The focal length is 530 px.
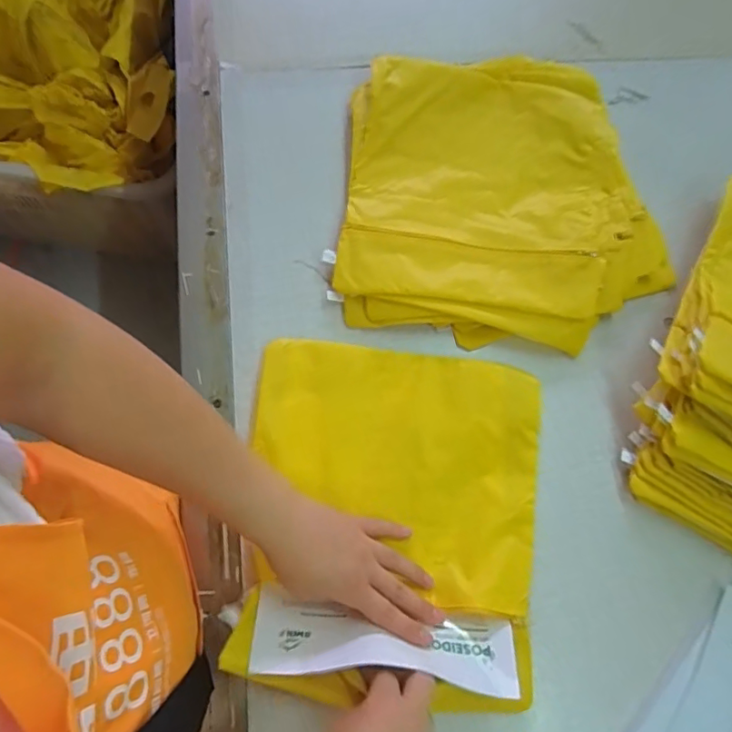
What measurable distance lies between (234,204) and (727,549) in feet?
1.899

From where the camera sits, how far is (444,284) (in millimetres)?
524

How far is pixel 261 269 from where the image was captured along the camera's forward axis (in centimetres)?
54.4

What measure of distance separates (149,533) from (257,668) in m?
0.127

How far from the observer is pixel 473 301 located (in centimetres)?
52.3

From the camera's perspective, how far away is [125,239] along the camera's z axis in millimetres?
1256

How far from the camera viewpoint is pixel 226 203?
0.558m

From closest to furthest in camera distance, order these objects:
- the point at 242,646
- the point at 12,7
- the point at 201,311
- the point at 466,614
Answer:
the point at 242,646, the point at 466,614, the point at 201,311, the point at 12,7

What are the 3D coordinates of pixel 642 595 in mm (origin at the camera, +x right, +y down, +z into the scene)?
(244, 202, 466)

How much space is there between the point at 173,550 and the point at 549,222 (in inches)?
18.93

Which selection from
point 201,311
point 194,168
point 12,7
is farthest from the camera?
point 12,7

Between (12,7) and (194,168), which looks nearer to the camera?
(194,168)

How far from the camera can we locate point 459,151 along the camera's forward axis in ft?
1.961

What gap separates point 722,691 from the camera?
0.441 meters

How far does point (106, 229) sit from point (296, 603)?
42.71 inches

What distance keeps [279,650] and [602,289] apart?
447mm

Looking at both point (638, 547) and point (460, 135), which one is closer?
point (638, 547)

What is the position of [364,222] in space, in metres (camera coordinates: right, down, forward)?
(-0.001, -0.149, 0.551)

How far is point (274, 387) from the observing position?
0.494m

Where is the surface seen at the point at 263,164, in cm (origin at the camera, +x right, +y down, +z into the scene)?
(-11.2, -22.0, 57.8)

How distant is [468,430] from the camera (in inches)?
19.29

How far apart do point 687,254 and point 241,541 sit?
56.0 cm

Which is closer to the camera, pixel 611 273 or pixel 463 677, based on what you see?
pixel 463 677
